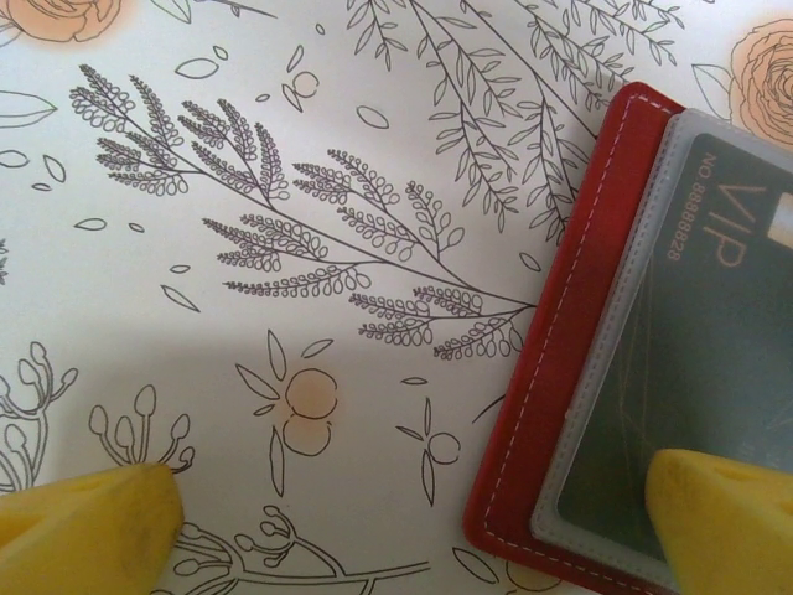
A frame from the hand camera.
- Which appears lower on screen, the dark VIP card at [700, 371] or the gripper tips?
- In the camera image, the gripper tips appear lower than the dark VIP card at [700, 371].
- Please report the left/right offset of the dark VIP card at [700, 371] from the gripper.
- Measured left/right from the fingertips, the dark VIP card at [700, 371] sits 2.3 inches right.
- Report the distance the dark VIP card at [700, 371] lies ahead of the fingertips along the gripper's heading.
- Along where the gripper points, the separation between its tips and the dark VIP card at [700, 371] is 0.5 inches.
